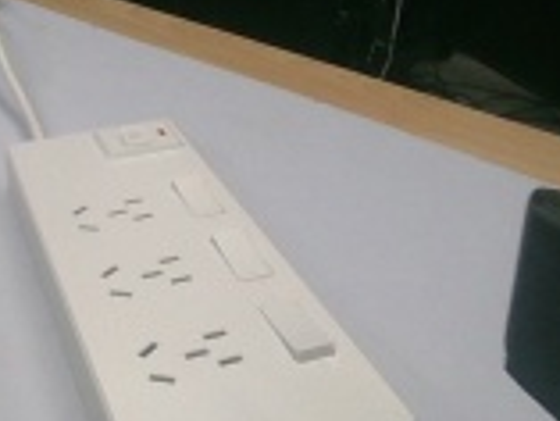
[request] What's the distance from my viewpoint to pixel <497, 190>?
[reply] 41.3 cm
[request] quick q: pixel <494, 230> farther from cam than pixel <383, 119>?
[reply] nope
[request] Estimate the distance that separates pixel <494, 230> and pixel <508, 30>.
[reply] 181.7 cm
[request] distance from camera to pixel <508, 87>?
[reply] 212.9 cm
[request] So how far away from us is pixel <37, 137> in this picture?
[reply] 39.4 cm
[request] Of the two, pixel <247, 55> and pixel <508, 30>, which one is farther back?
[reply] pixel <508, 30>
